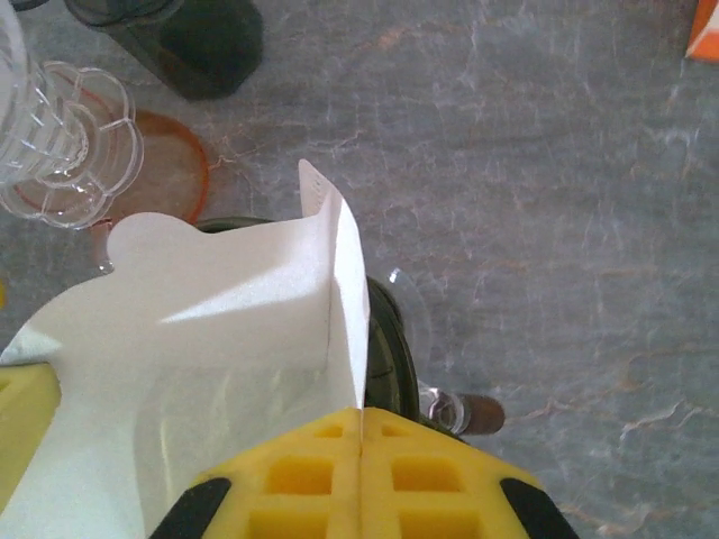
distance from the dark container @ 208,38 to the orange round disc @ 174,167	0.102 meters
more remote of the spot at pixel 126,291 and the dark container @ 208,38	the dark container @ 208,38
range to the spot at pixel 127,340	0.119 meters
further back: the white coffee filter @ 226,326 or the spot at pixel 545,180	the spot at pixel 545,180
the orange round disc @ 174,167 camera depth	0.338 meters
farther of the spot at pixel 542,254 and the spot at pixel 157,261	the spot at pixel 542,254
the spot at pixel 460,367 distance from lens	0.295 meters
